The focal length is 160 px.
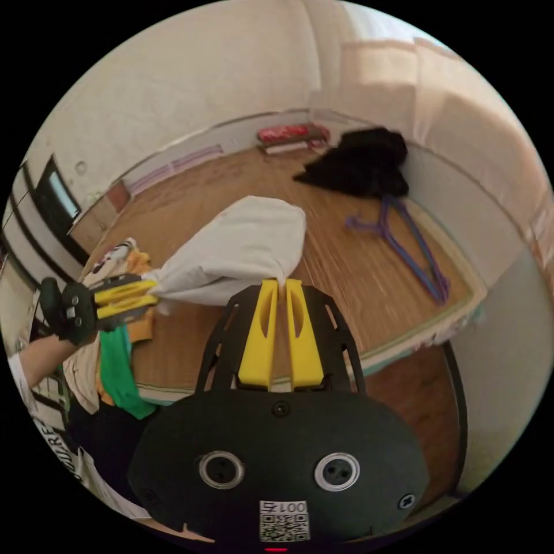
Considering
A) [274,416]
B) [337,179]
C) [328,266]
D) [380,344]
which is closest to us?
[274,416]

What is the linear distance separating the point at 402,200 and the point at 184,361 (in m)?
0.89

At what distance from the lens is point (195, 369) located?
0.984 ft

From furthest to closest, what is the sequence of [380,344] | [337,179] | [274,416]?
1. [337,179]
2. [380,344]
3. [274,416]

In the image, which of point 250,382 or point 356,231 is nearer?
point 250,382

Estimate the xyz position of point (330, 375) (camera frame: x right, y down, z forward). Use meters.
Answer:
(0.022, 0.038, 0.060)

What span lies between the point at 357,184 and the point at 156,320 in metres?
0.79

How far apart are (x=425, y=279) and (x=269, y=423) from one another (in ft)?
1.50

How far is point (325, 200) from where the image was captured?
0.53 m

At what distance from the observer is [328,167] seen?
0.51 m

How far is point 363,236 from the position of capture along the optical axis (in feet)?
1.35

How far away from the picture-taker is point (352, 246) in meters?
0.40

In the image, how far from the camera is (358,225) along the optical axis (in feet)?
1.43

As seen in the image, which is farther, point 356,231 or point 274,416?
point 356,231

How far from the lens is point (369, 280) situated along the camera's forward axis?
0.34m

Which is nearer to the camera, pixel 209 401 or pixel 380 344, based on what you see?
pixel 209 401

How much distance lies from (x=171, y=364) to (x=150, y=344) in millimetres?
96

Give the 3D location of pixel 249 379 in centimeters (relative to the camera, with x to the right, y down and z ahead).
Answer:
(-1.2, 3.9, 6.0)

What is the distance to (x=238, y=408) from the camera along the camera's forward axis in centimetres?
4.4

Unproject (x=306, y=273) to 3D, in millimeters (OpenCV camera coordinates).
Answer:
(64, -25, 375)

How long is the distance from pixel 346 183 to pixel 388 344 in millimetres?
549

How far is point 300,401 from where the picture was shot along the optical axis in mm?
47

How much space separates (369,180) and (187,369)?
0.79 metres
